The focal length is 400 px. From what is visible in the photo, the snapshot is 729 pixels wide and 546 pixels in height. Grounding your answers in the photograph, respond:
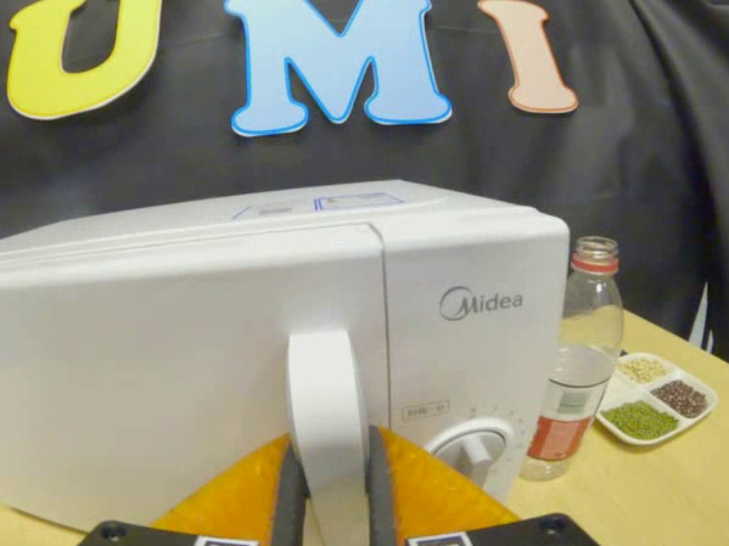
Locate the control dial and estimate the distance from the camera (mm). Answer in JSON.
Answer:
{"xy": [472, 446], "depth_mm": 155}

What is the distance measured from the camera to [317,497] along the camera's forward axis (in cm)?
11.3

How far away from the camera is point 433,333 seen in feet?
0.456

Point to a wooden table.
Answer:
[708,508]

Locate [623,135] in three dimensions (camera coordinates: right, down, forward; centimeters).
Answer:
(54.7, -31.3, 62.9)

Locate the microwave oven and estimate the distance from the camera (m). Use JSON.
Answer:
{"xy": [185, 349], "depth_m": 0.126}

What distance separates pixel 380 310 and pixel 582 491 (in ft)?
1.025

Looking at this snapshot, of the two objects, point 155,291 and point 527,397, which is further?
point 527,397

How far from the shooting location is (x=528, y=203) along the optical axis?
2.042 feet

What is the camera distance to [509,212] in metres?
0.149

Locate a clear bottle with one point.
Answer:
[577,349]

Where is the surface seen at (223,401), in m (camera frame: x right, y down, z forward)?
(-0.053, 0.057, 0.136)

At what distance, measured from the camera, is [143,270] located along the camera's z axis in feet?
0.377

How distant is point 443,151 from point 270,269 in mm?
541

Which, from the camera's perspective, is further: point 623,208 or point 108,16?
point 623,208

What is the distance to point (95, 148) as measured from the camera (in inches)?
18.90

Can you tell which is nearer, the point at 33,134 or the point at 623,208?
the point at 33,134

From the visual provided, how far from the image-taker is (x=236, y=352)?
0.129 metres

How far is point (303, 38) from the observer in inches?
20.49

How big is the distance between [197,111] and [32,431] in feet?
1.810

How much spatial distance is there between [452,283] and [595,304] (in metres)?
0.149
